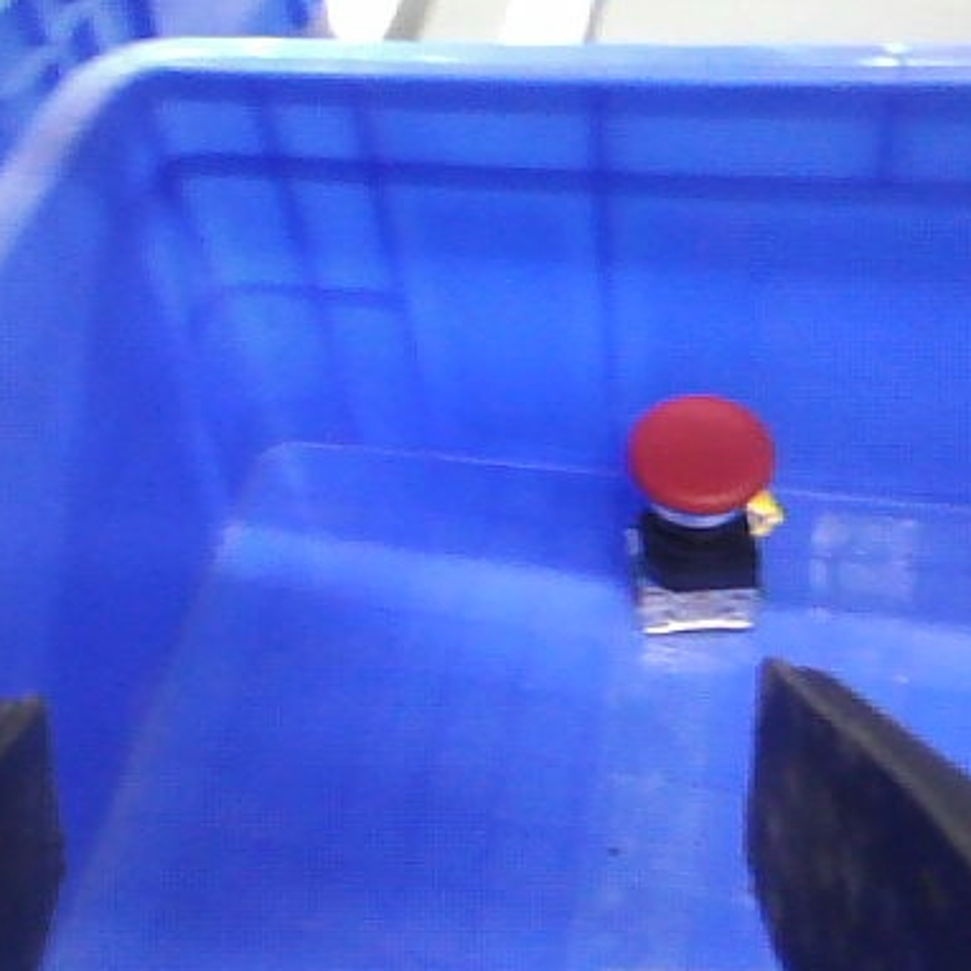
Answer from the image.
### Which way is the red button at (697, 451) from the gripper, left or right?
(A) right (B) left
A

### Camera view: the blue crate at (227, 448) left or right of the gripper?
(A) left (B) right
A

### Would the red button at (697, 451) remain out ahead of the end effector after it moves 0.1 meters forward?
(A) Yes (B) No
A

